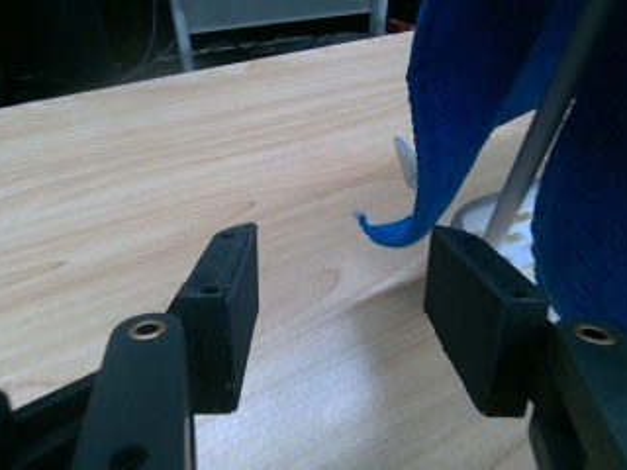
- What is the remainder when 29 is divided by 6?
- The remainder is 5.
- What depth would a depth sensor at the camera report for the point at (402,36)? (Unit: cm)
- 40.7 cm
- What's the distance from my viewpoint to the thin metal rod at (531,147)? (Unit: cm)
- 13.0 cm
- Find the real distance, not the image one, between the point at (575,55) and the thin metal rod at (531,147). (Unit: cm)
- 2.8 cm
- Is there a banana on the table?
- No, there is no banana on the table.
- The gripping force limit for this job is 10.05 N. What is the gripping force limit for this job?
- The gripping force limit is 10.05 N.
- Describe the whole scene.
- A black two-fingered gripper is open above a table with a light wood-grain top. On the right, blue fabric hangs beside a thin grey rod, with a pale slotted piece on the table behind it. The background past the table edge is dark, with some cables visible.
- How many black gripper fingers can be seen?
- Two black gripper fingers can be seen.
